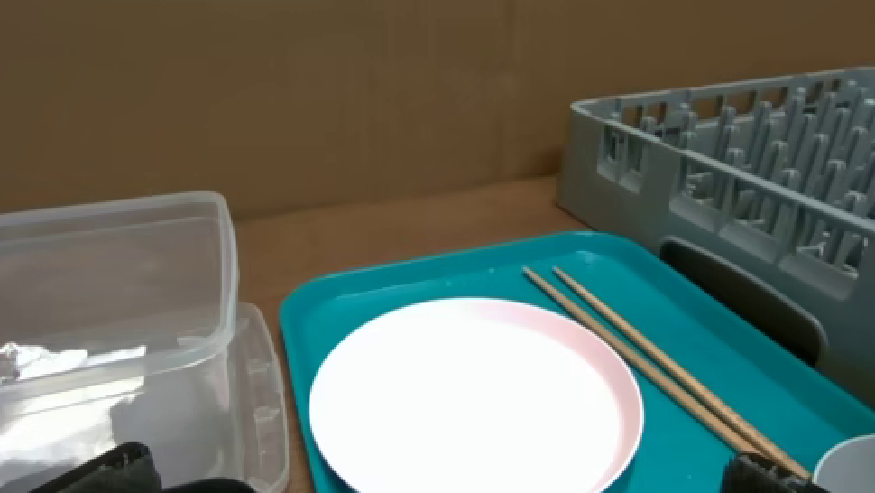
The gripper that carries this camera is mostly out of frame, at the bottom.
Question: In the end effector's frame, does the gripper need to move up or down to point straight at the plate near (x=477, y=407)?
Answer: Down

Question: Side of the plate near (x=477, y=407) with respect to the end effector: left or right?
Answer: Right

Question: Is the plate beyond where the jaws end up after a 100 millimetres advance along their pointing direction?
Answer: Yes

